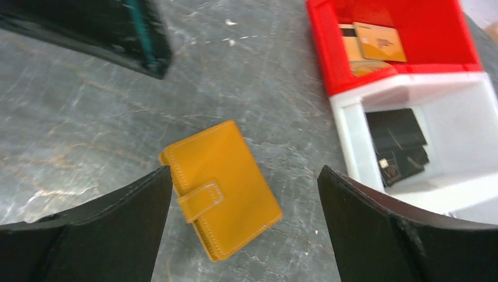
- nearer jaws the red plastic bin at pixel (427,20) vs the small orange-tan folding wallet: the small orange-tan folding wallet
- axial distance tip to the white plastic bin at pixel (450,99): 0.15 m
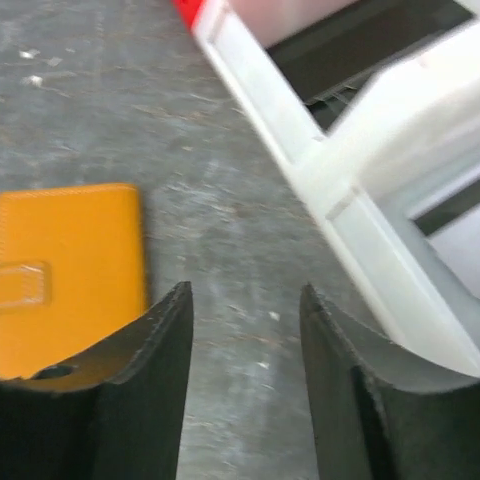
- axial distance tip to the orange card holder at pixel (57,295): 0.03 m
